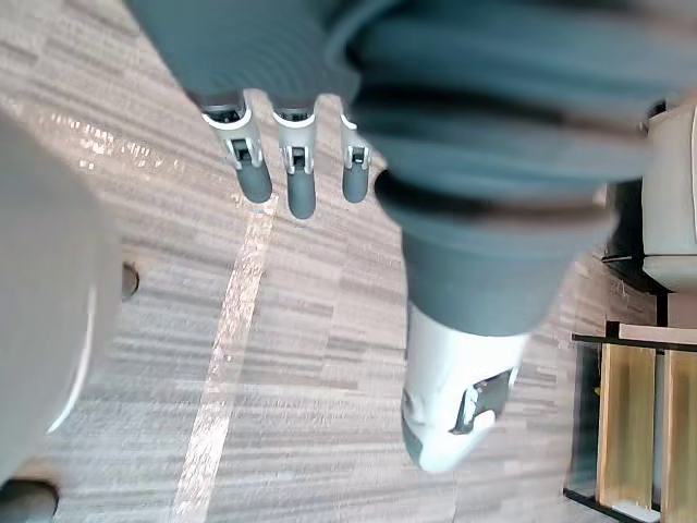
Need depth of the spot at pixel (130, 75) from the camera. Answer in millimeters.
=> Around 515 mm.
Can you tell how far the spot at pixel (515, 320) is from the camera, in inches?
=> Around 3.5 in.
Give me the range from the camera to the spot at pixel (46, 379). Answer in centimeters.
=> Around 17.4 cm.
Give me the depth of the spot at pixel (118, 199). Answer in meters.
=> Around 0.498 m.
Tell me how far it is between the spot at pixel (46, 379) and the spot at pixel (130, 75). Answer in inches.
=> Around 20.9 in.
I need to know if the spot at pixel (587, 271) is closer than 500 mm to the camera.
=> No.
